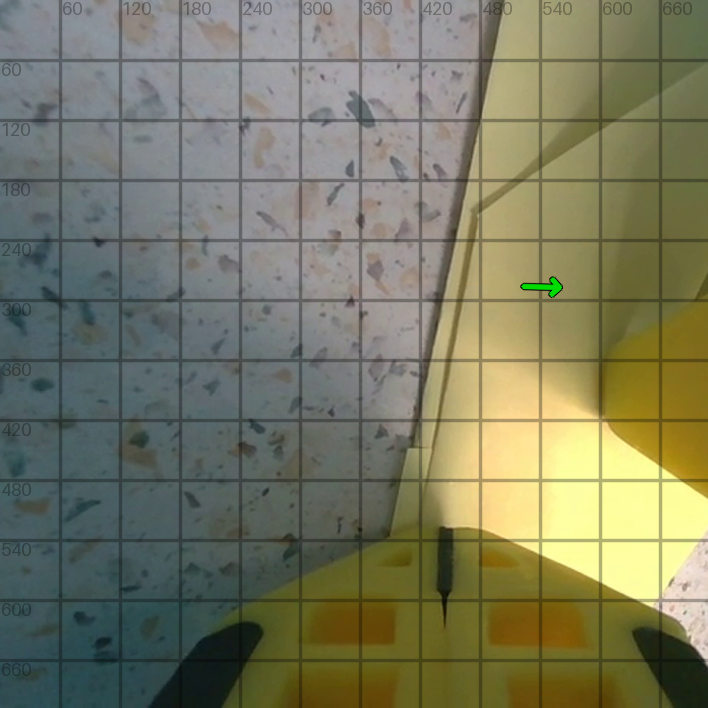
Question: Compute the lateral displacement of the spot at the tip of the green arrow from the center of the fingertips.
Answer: 2 cm to the right, approximately.

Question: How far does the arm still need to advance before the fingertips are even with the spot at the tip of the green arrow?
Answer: 3 cm along the approach axis.

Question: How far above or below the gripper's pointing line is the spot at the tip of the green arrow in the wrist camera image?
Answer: Should be 4 cm up.

